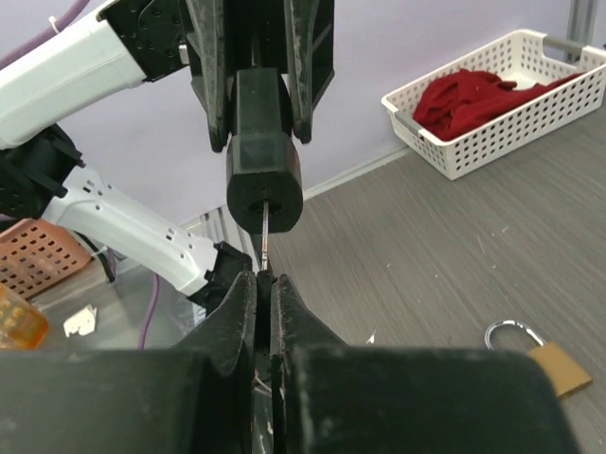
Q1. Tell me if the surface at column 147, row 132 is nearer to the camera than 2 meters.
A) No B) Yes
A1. B

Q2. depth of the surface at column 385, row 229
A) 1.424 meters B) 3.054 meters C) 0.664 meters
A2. C

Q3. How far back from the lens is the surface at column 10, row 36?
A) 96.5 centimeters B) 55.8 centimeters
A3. B

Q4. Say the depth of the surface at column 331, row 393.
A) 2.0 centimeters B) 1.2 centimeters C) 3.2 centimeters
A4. C

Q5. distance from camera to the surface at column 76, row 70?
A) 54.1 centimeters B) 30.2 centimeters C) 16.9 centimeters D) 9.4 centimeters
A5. B

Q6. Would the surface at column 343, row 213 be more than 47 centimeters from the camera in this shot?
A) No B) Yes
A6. B

